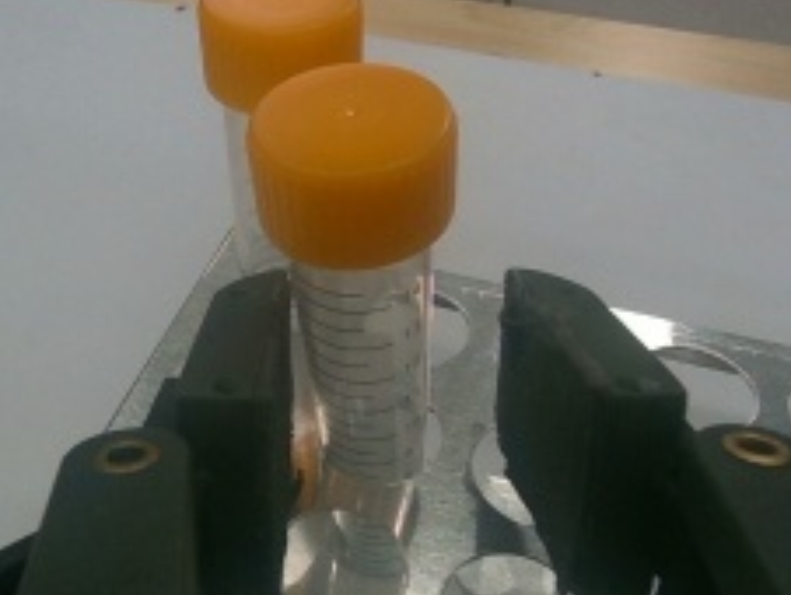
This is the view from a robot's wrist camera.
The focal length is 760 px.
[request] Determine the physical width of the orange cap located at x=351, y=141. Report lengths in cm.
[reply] 1.9
